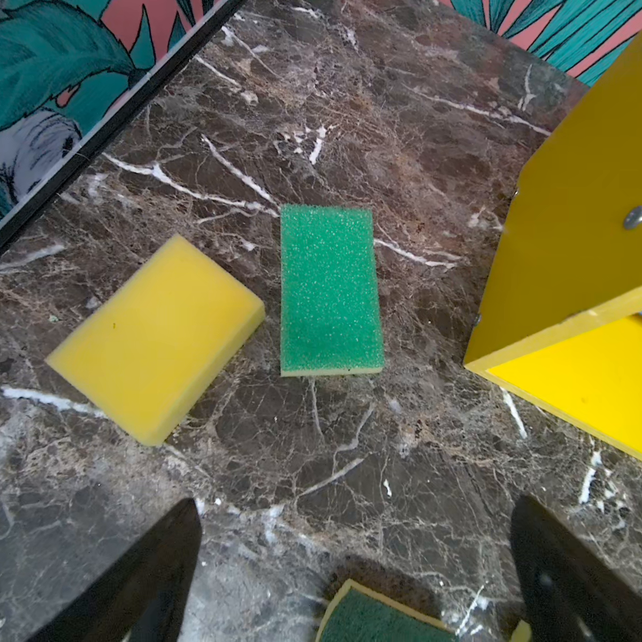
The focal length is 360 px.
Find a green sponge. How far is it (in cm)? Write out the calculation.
Pixel: (332, 339)
Endpoints: (332, 207), (332, 374)
Size in the image = 374 - 207 = 167 px
Real size ≈ 11.5 cm
Distance from the camera = focal length * real size / size in the image = 360 * 11.5 / 167 = 24.8 cm
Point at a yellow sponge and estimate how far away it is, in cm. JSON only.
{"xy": [143, 357], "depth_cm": 20.4}
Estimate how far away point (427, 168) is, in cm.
32.8
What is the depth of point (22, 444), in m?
0.21
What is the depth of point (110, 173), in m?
0.27
